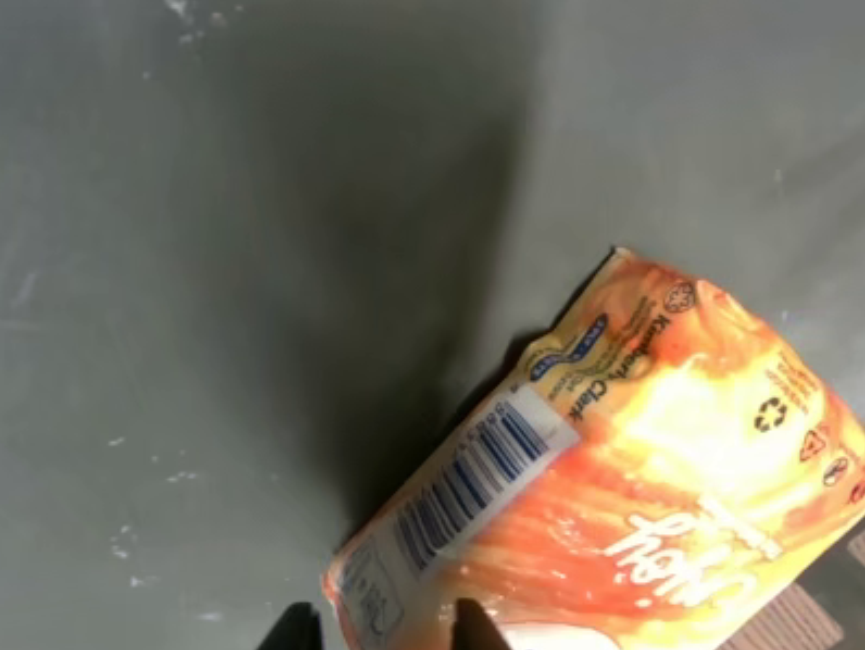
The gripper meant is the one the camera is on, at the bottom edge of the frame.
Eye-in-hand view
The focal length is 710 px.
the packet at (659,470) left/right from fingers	right by 0.035 metres
